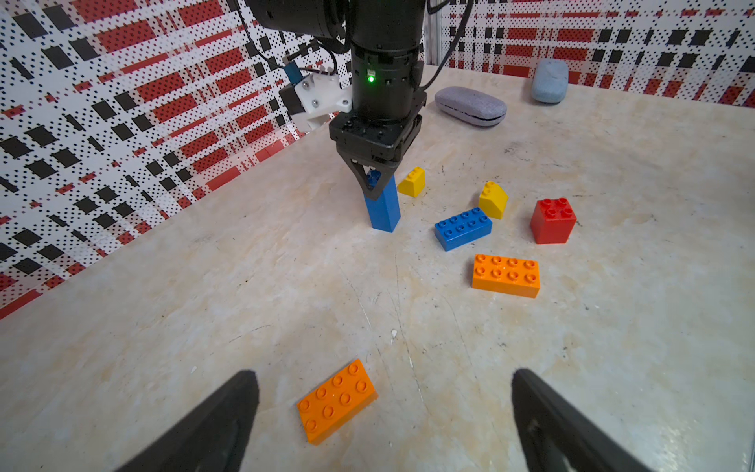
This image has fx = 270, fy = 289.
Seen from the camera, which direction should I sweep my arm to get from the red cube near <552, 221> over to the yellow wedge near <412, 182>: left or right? left
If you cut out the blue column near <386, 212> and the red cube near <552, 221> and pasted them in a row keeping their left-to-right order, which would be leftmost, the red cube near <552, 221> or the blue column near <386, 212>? the blue column
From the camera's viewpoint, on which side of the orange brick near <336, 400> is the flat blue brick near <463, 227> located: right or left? right
